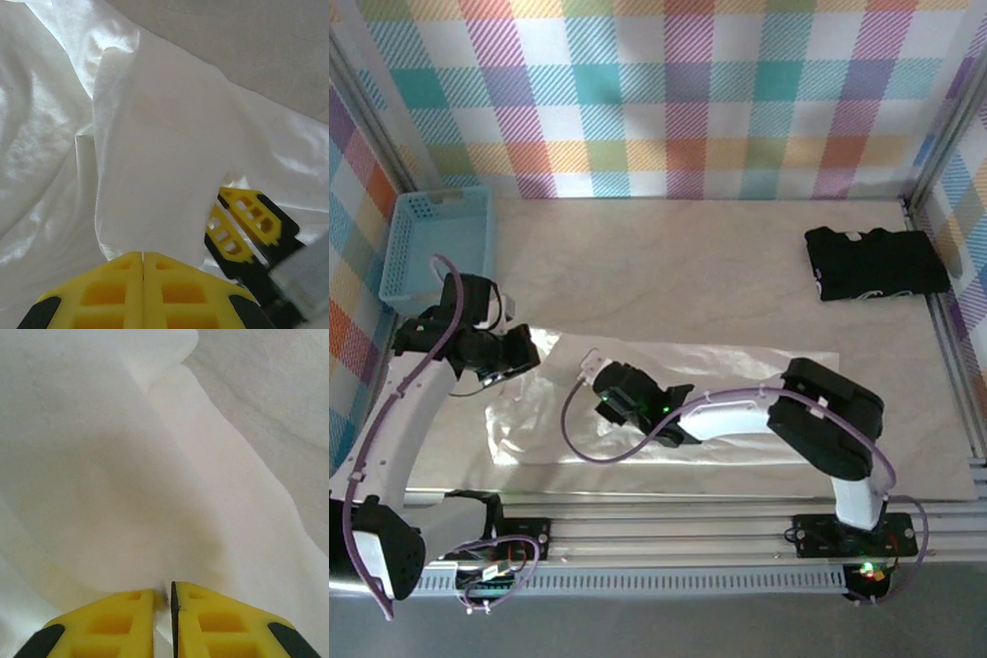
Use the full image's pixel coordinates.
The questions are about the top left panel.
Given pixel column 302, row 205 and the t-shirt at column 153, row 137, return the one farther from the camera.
pixel column 302, row 205
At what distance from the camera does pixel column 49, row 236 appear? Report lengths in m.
Around 0.220 m.
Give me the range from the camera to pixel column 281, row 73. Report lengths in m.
Approximately 0.324 m.
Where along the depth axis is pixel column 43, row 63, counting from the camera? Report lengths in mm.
200 mm, roughly.
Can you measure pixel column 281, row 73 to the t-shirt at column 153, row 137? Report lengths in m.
My estimate is 0.188 m.
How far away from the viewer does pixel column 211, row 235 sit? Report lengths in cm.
Maybe 20.8 cm.
